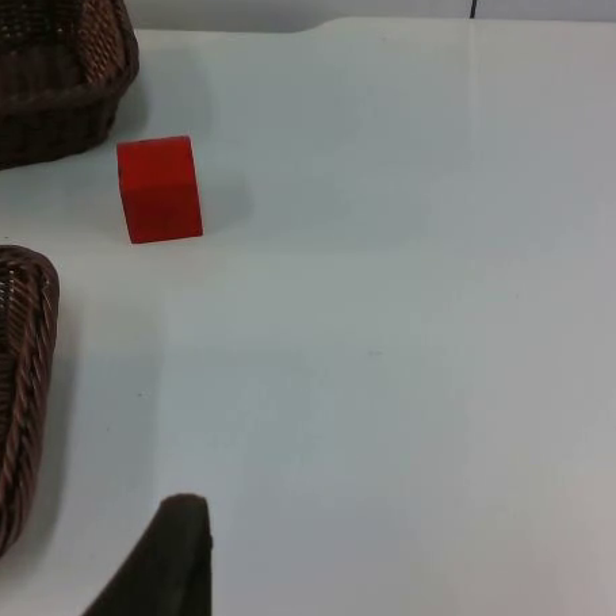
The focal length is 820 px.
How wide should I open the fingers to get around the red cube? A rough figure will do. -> Somewhere near 5 cm.
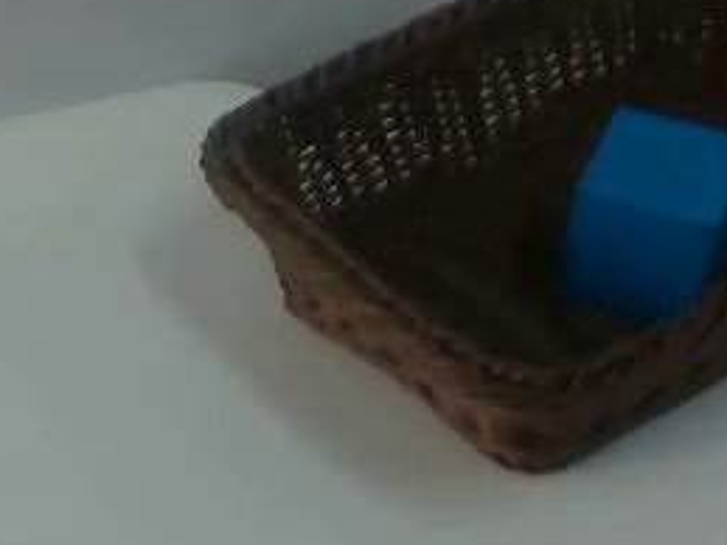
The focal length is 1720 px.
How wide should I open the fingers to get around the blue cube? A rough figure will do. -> Somewhere near 5 cm.
